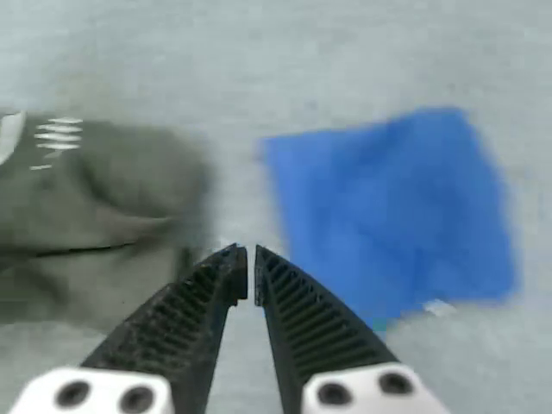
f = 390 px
Q1. the depth at point (462,399)?
A1. 31.2 cm

Q2. Point (503,229) closer than 21 cm to the lens? True or false?
A2. false

Q3. How much distance separates the camera from point (542,288)?
A3. 32.6 cm

